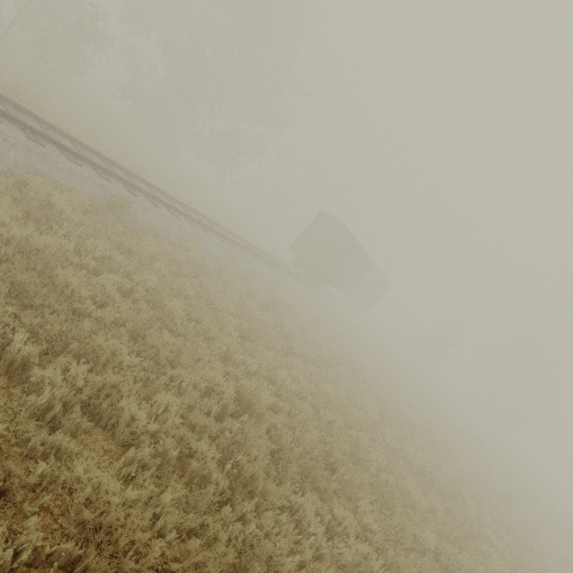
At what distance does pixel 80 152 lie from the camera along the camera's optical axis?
11988 millimetres

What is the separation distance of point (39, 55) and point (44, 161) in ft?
60.5

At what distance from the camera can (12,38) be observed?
25.3m

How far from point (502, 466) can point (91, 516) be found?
1116 inches

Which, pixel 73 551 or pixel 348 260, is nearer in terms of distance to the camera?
pixel 73 551

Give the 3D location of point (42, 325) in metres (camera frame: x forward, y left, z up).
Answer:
(5.36, 3.40, -0.57)

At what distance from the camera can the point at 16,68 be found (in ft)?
60.1

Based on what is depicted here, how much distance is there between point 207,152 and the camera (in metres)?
32.6

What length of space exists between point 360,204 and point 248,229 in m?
25.5

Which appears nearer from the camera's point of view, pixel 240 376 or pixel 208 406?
pixel 208 406

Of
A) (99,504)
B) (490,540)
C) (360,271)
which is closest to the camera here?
(99,504)

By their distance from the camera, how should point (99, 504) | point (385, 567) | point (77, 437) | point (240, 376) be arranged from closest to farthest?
point (99, 504) → point (77, 437) → point (385, 567) → point (240, 376)

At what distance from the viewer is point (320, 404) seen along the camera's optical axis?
9565 millimetres

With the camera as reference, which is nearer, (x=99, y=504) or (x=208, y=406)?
(x=99, y=504)

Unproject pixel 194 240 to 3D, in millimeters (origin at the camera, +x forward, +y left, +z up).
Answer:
(13535, 3293, 1645)

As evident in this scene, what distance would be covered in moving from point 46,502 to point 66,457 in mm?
528

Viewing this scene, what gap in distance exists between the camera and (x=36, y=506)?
339cm

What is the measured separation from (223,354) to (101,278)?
2.90m

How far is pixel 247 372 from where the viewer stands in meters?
8.47

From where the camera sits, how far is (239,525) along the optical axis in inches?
171

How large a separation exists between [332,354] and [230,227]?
13.8m

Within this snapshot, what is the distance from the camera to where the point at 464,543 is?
25.1ft
